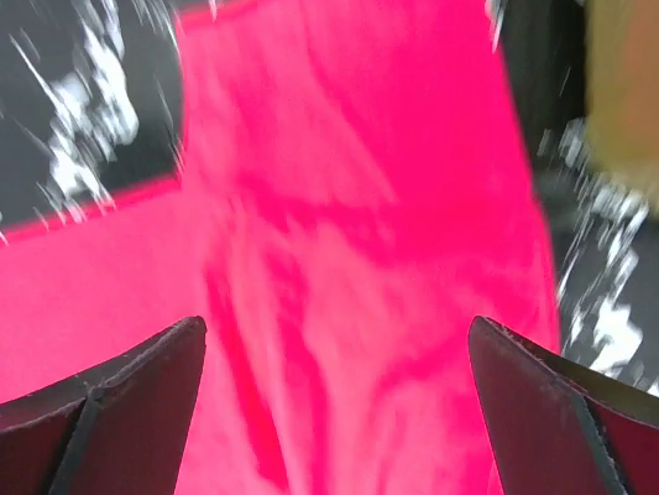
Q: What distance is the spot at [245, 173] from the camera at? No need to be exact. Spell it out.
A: Thirty-one centimetres
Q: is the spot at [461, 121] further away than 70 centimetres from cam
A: No
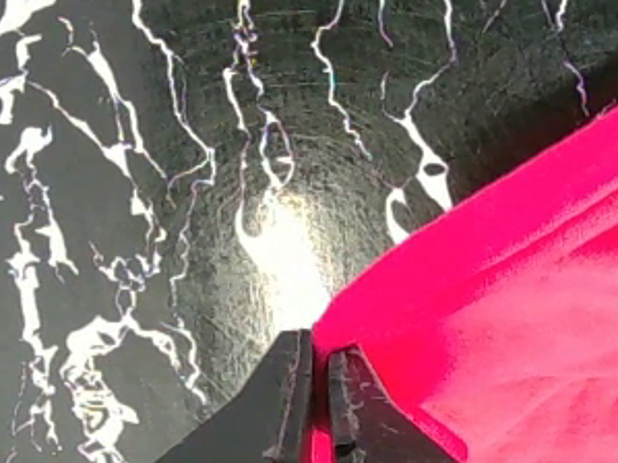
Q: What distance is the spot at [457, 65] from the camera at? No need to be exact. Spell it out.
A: Twenty-seven centimetres
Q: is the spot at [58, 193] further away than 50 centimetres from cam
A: No
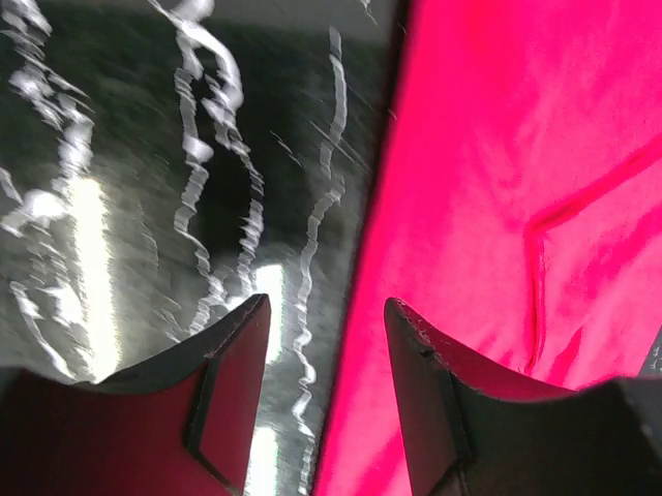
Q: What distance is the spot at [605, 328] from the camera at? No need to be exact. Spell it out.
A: Twenty-six centimetres
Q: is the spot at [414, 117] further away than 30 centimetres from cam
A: No
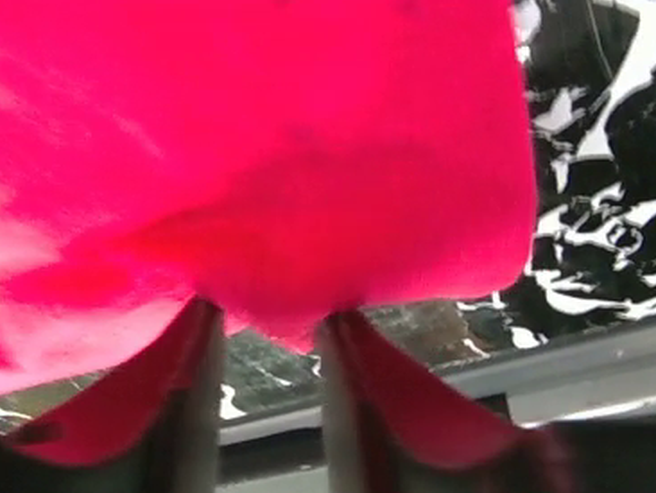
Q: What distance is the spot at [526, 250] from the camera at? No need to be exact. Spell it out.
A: Thirteen centimetres
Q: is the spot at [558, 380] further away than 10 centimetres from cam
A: Yes
